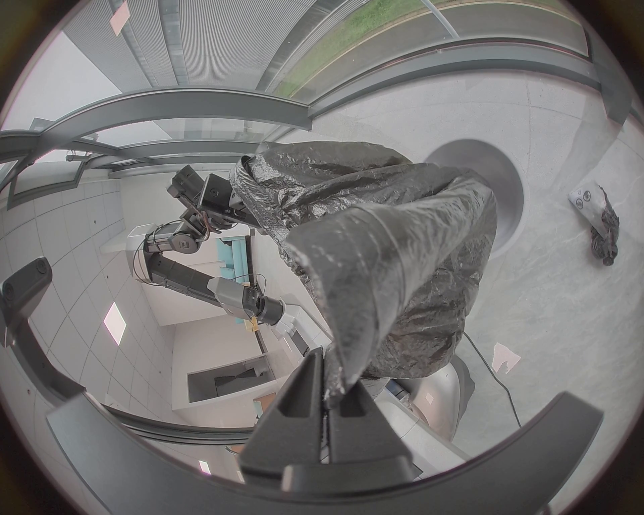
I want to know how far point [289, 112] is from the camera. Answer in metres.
About 0.893 m from the camera.
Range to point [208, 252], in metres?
Around 3.783 m.
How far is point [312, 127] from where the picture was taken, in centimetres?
Maybe 100.7 cm.
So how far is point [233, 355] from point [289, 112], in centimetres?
They're about 597.2 cm apart.
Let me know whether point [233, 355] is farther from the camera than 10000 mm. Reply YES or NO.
NO
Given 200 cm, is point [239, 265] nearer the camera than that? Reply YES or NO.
NO
